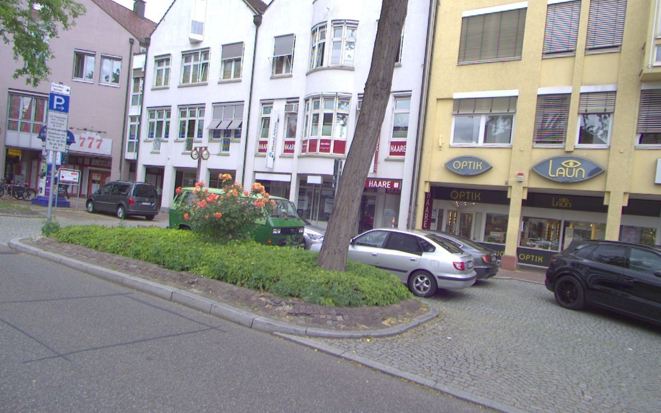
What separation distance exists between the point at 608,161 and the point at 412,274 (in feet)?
31.9

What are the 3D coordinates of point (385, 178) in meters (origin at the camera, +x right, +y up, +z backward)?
(2.53, 1.25, -18.81)

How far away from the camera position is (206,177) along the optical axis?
82.5ft

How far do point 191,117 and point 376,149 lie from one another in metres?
21.9

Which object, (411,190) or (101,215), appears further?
(101,215)

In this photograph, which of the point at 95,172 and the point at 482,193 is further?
the point at 95,172

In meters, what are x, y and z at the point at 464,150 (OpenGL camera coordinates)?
(5.63, 2.26, -17.05)

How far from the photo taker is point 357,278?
674 centimetres

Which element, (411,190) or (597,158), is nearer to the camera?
(597,158)

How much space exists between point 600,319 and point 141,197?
19493 millimetres

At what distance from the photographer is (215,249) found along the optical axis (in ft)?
25.3

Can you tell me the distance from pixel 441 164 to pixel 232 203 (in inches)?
459

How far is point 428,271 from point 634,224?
38.5 feet

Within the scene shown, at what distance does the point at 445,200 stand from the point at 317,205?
26.0 ft

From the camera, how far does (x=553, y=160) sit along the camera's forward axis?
49.5 feet

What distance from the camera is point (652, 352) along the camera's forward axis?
6.79 metres

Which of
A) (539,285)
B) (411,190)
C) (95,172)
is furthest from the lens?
(95,172)

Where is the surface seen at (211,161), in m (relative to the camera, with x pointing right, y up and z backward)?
(-7.26, 2.64, -25.04)

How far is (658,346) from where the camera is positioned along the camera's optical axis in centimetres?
712

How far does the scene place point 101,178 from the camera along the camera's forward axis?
34.3m

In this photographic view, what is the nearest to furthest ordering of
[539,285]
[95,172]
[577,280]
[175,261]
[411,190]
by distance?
[175,261] → [577,280] → [539,285] → [411,190] → [95,172]

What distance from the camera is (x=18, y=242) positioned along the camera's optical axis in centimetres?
938

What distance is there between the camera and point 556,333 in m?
7.24
